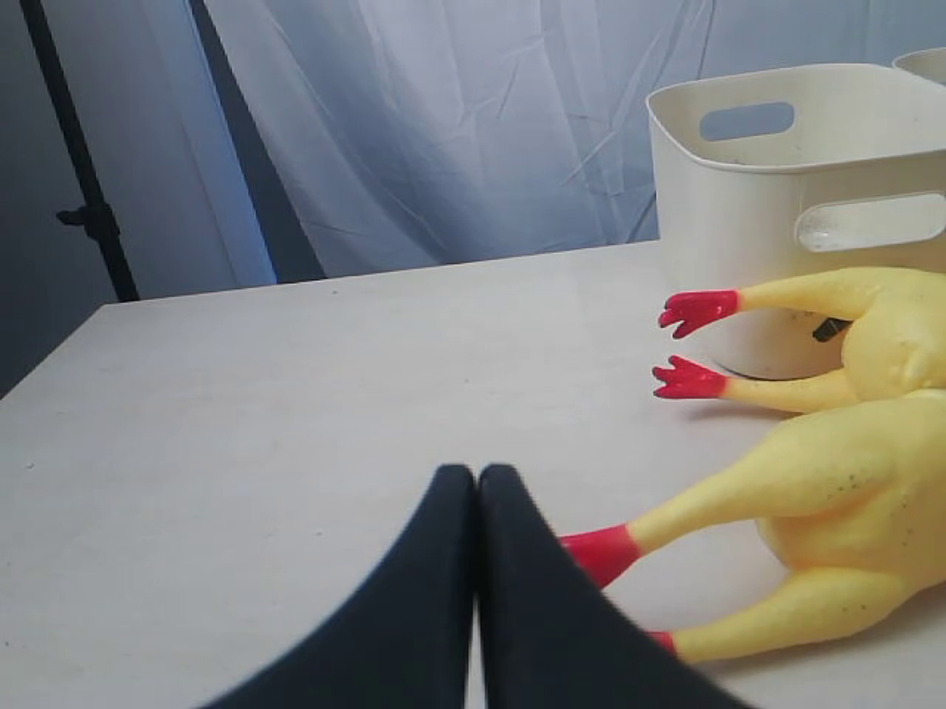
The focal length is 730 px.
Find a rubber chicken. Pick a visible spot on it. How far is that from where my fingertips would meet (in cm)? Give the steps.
Where the fingertips would meet: at (480, 515), depth ≈ 12.0 cm
Rubber chicken: at (843, 486), depth ≈ 27.7 cm
Ahead = object depth - fingertip depth = 27.7 - 12.0 = 15.7 cm
Right of the fingertips ≈ 13.9 cm
Down from the fingertips ≈ 3.0 cm
Straight-line distance = √(ahead² + right² + down²) = √(15.7² + 13.9² + 3.0²) = 21.2 cm
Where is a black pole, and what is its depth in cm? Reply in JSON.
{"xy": [96, 217], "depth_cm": 79.3}
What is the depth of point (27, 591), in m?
0.394
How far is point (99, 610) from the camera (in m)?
0.374
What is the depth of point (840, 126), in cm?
58.2
